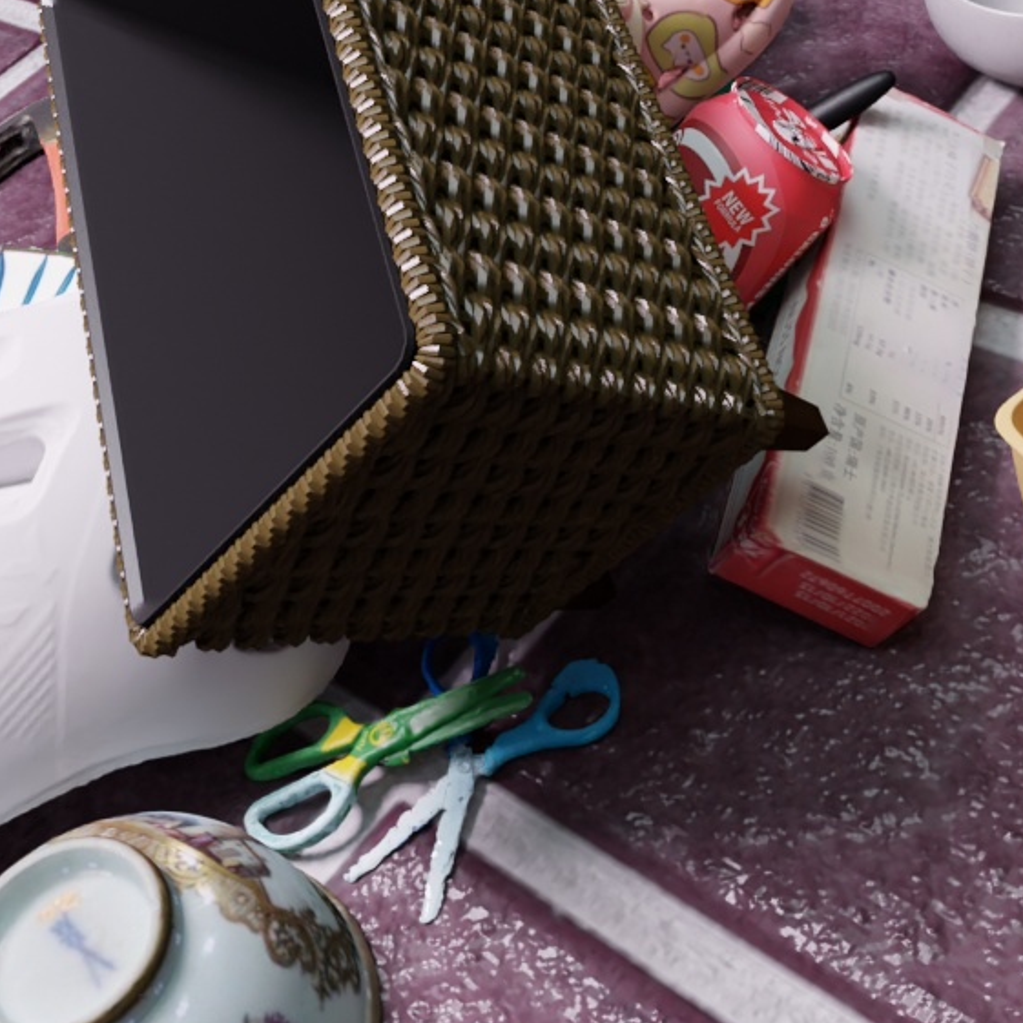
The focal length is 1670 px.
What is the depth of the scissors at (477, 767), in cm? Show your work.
Opposite edges: (621, 696), (419, 916)
Actual span across the line of sight ~ 11.6 cm
Span in the image = sqrt((621 - 419)**2 + (916 - 696)**2) = 299 px
Depth = focal length * actual span / span in the image = 1670 * 11.6 / 299 = 64.8 cm
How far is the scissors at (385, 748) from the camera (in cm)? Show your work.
Opposite edges: (253, 837), (513, 667)
Actual span across the line of sight ~ 12.0 cm
Span in the image = sqrt((513 - 253)**2 + (837 - 667)**2) = 311 px
Depth = focal length * actual span / span in the image = 1670 * 12.0 / 311 = 64.4 cm
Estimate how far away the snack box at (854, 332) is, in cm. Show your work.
Opposite edges: (946, 111), (809, 620)
Actual span across the line of sight ~ 22.2 cm
Span in the image = sqrt((946 - 809)**2 + (620 - 111)**2) = 527 px
Depth = focal length * actual span / span in the image = 1670 * 22.2 / 527 = 70.3 cm
